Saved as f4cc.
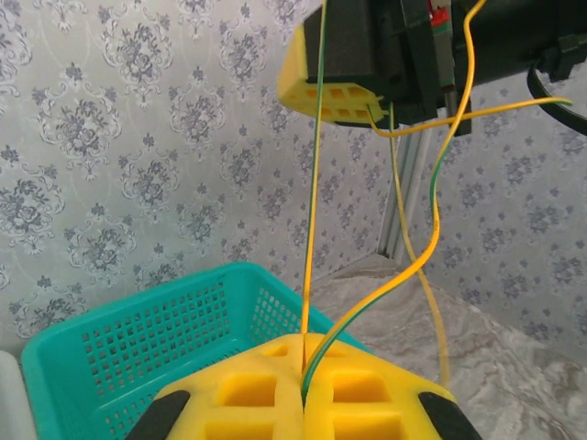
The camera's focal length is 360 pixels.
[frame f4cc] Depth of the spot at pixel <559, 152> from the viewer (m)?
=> 0.527
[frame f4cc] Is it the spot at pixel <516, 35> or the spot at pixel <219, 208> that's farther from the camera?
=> spot at pixel <219, 208>
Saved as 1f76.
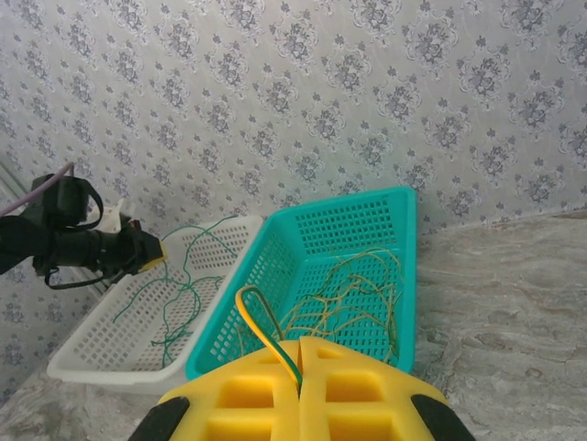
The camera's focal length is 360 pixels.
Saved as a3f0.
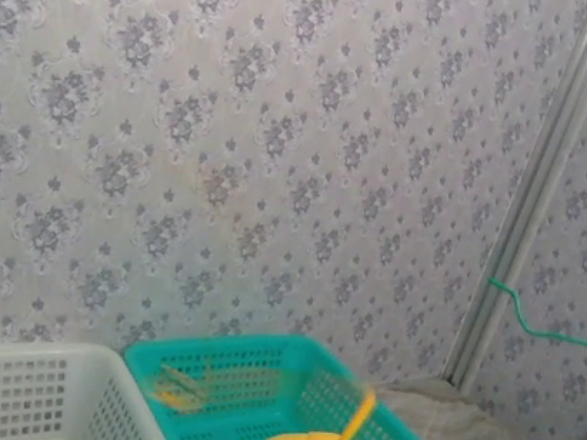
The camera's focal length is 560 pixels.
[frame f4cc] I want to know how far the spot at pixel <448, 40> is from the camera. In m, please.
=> 0.141
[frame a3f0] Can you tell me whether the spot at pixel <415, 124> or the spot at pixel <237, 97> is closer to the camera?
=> spot at pixel <237, 97>
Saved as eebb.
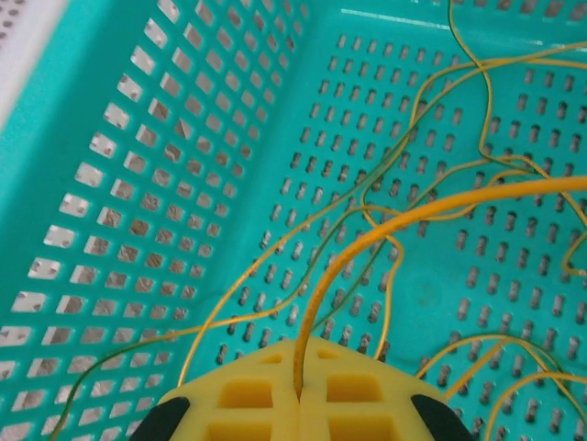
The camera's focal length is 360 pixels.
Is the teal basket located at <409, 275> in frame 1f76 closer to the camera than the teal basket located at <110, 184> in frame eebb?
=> no
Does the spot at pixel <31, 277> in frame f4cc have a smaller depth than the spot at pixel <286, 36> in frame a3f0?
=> yes
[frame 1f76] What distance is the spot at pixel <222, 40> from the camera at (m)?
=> 0.537
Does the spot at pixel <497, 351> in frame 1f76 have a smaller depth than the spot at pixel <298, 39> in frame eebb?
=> no
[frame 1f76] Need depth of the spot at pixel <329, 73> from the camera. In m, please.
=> 0.527
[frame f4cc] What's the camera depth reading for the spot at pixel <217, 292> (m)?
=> 0.460
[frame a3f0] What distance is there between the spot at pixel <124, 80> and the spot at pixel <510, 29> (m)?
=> 0.530
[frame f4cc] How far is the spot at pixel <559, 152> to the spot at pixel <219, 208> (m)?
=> 0.499
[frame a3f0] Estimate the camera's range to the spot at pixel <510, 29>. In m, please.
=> 0.777
